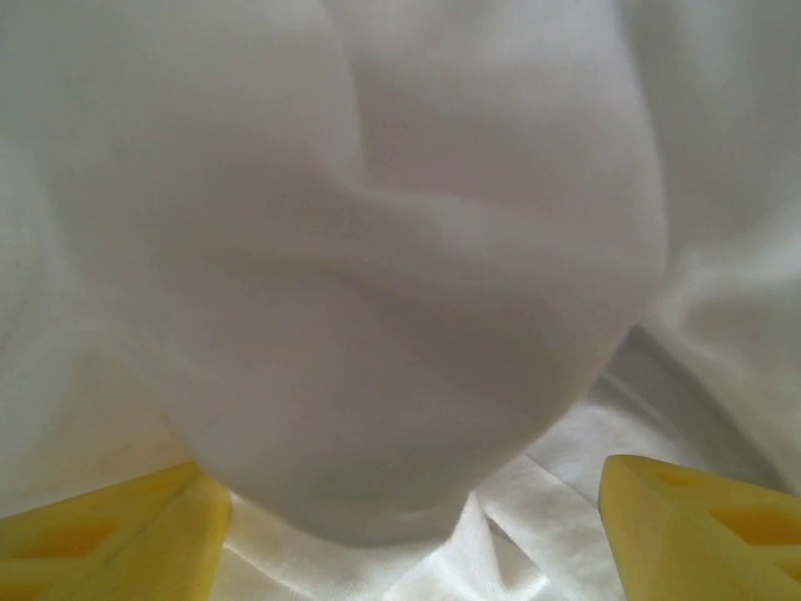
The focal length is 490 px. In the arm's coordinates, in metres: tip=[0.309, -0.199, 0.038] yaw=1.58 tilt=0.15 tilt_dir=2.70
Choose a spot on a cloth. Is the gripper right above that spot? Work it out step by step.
Cloth: at (332, 247)
Spot straight below the gripper: (411, 456)
Offset right in the image ≈ -0.015 m
Offset up in the image ≈ 0.042 m
Image right, in the arm's axes = (cos(yaw), sin(yaw)) = (cos(1.58), sin(1.58)) = (-0.009, 1.000)
Image up, in the arm's axes = (-sin(yaw), cos(yaw)) = (-1.000, -0.009)
Move = offset right × image right + offset up × image up = -0.015 × (-0.009, 1.000) + 0.042 × (-1.000, -0.009) = (-0.042, -0.015) m
Target = tip + move = (0.309, -0.199) + (-0.042, -0.015) = (0.267, -0.214) m
Length of the move = √((-0.042)² + (-0.015)²) = 0.045 m
Lined up (within 0.02 m)? 0.045 ≥ 0.02, so no
